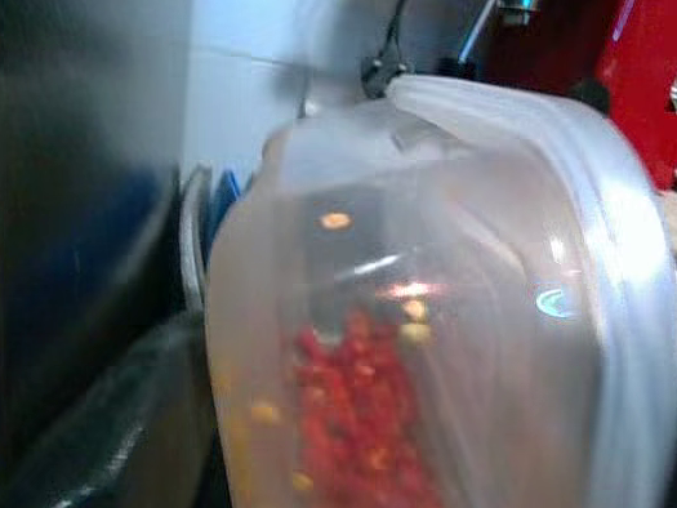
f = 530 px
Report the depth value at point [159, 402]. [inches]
Point [159, 402] lies at roughly 2.9 in from the camera.
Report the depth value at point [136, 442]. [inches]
Point [136, 442] lies at roughly 2.6 in from the camera.
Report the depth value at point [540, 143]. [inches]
Point [540, 143] lies at roughly 3.1 in from the camera.
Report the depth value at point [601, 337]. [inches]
Point [601, 337] lies at roughly 2.5 in from the camera.
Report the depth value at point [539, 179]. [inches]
Point [539, 179] lies at roughly 2.7 in from the camera.
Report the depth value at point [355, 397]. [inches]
Point [355, 397] lies at roughly 3.1 in from the camera.
